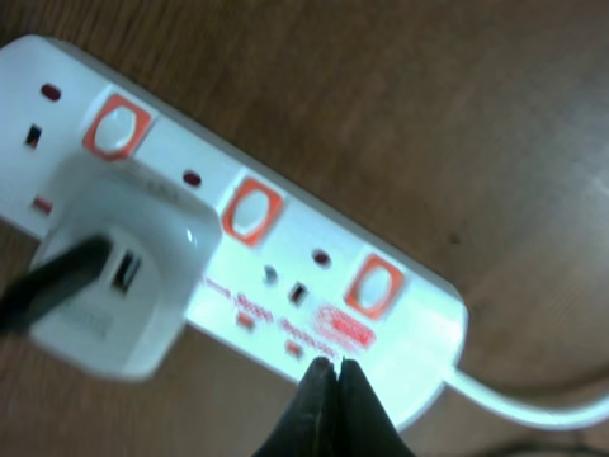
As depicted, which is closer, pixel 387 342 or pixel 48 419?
pixel 387 342

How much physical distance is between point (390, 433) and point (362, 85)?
0.134m

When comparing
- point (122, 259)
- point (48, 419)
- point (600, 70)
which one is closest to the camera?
point (122, 259)

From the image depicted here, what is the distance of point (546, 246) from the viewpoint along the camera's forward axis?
17.1 centimetres

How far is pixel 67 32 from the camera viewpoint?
0.552 feet

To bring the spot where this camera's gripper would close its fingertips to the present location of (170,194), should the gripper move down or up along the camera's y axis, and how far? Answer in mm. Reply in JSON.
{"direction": "up", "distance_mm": 45}

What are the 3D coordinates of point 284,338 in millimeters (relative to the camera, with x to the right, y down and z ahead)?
(-8, 44, 166)

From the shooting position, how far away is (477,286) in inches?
7.05

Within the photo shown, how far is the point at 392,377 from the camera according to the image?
16.8 centimetres

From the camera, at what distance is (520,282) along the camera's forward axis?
177mm

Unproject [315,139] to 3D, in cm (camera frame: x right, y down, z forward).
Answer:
(0.5, -3.7, 16.9)

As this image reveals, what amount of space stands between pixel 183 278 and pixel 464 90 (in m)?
0.126

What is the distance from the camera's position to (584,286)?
0.570 ft

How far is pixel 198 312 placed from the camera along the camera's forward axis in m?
0.165

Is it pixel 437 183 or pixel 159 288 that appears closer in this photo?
pixel 159 288

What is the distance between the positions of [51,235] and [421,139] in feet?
0.439

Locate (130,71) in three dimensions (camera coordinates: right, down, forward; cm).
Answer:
(-6.9, -6.3, 17.0)

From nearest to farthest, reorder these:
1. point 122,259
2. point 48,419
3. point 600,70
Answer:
point 122,259, point 600,70, point 48,419

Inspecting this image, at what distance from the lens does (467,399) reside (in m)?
0.195

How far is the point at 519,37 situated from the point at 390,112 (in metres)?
0.056

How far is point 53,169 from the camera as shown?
15.5 cm

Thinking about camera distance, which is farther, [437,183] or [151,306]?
[437,183]

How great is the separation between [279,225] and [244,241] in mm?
14

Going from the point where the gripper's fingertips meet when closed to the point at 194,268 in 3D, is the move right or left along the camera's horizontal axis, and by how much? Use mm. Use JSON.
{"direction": "left", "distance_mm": 43}

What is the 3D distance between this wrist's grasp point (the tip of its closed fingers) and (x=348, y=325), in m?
0.067

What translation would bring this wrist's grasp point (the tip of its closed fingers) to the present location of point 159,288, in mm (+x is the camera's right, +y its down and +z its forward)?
(-52, -16, 34)

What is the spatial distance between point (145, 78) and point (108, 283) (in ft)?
0.287
